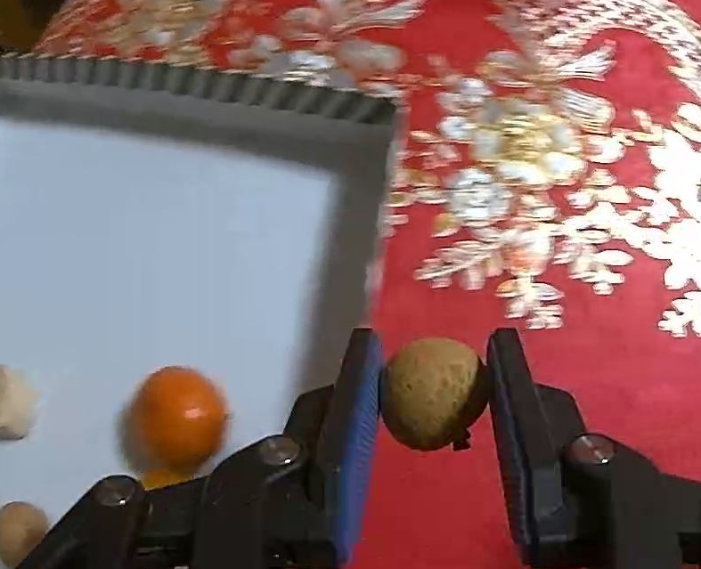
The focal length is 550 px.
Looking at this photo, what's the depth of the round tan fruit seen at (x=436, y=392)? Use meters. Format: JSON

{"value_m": 0.110}

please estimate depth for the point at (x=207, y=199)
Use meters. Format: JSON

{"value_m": 0.227}

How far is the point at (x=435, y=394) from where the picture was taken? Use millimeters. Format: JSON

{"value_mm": 110}

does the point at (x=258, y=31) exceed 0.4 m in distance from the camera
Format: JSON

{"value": false}

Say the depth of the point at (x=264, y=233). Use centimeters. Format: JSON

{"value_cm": 22.2}

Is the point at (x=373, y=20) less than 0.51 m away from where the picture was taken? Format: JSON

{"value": true}

